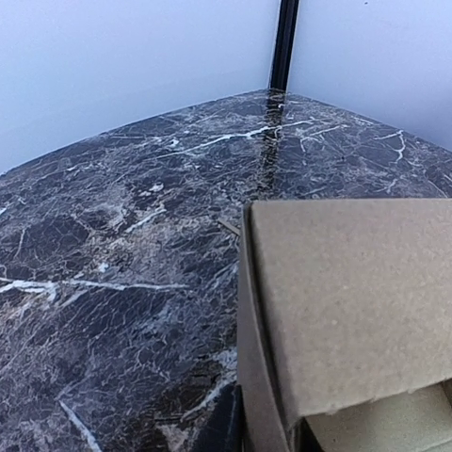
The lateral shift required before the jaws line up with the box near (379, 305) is 1 in right.
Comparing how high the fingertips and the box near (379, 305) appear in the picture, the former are lower.
